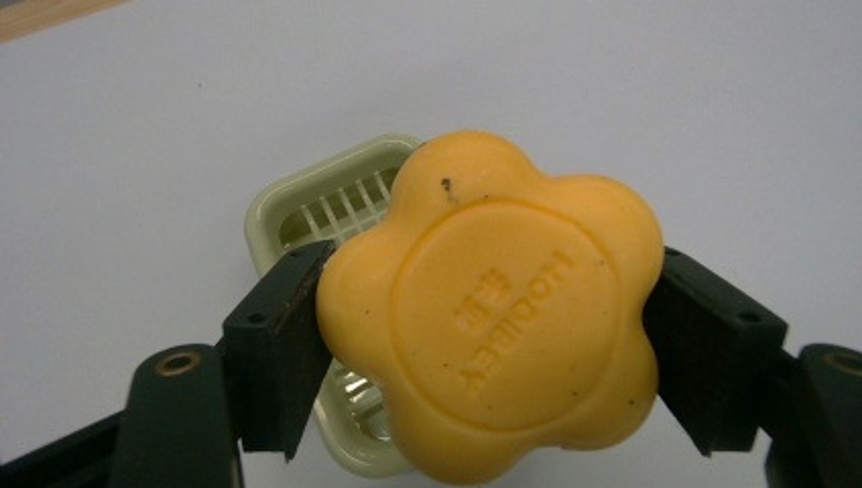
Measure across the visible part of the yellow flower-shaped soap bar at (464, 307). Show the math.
Physical size ≈ 5.5 cm
Endpoints: (317, 301), (638, 315)
Size in the image = √((638 − 317)² + (315 − 301)²) = 321 px
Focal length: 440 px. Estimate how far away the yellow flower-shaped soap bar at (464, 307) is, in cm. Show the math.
Depth = focal length × physical size / size in the image = 440 × 5.5 / 321 = 7.5 cm
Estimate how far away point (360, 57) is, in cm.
25.0
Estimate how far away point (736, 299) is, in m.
0.07
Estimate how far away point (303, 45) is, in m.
0.26
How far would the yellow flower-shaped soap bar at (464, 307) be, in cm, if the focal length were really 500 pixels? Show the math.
Depth = focal length × physical size / size in the image = 500 × 5.5 / 321 = 8.6 cm
